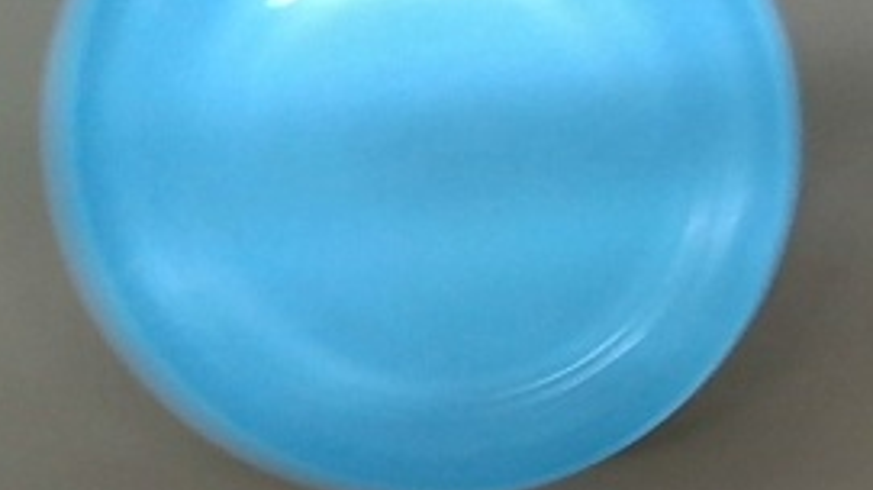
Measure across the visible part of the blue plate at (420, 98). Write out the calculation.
True span ≈ 20.0 cm
Edge pixels: (46, 137), (797, 137)
Span in the image = 797 - 46 = 751 px
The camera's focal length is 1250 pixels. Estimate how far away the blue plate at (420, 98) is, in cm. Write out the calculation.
Depth = focal length × true span / span in the image = 1250 × 20.0 / 751 = 33.3 cm
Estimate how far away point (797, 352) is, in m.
0.39
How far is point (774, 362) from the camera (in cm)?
38.5
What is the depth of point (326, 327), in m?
0.36
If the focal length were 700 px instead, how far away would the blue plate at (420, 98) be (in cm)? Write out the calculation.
Depth = focal length × true span / span in the image = 700 × 20.0 / 751 = 18.6 cm
